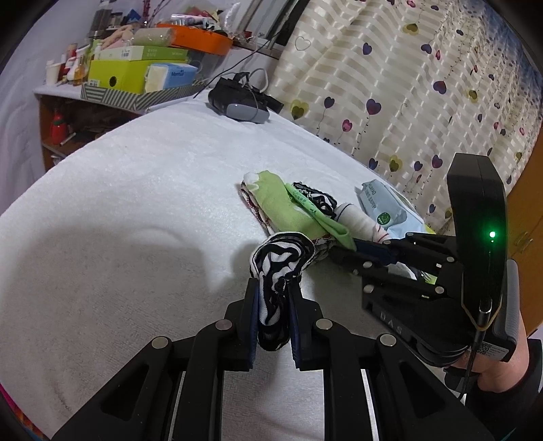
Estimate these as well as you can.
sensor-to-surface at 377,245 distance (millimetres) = 165
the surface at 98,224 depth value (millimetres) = 128
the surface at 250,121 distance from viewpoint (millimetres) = 427
